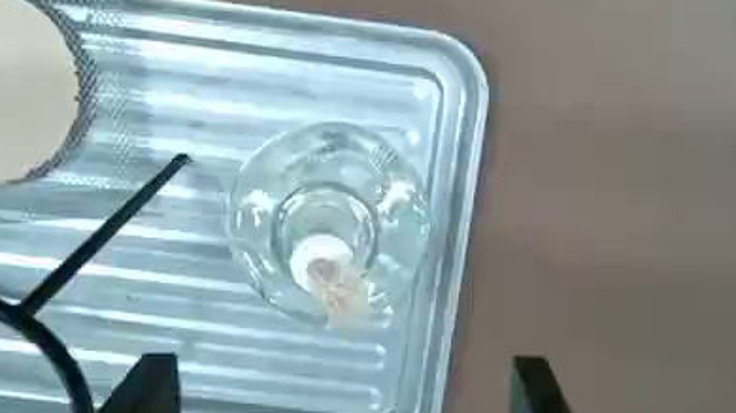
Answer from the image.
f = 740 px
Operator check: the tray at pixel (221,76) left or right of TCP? left
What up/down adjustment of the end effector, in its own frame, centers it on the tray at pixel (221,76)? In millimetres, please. up 58
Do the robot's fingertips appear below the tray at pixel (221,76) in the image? yes
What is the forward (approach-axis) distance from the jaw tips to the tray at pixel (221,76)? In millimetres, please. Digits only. 167
